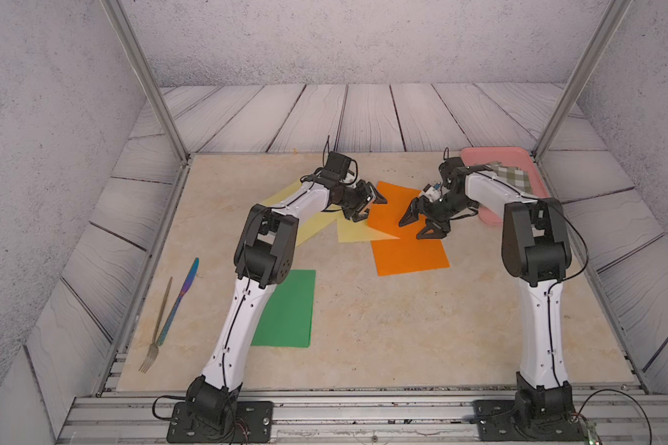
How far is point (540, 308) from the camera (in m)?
0.631
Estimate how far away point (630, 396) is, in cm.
76.9
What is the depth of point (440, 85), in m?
1.088
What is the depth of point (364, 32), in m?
0.968
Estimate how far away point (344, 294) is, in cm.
92.4
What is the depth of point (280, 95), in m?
1.112
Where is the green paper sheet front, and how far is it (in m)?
(290, 298), 0.708 m
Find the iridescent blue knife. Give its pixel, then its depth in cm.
(191, 276), 96.2 cm
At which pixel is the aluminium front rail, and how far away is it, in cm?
(310, 427), 74.5 cm
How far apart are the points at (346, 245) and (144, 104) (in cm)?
69.0
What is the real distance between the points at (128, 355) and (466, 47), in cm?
111.2
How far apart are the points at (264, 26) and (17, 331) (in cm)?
80.0
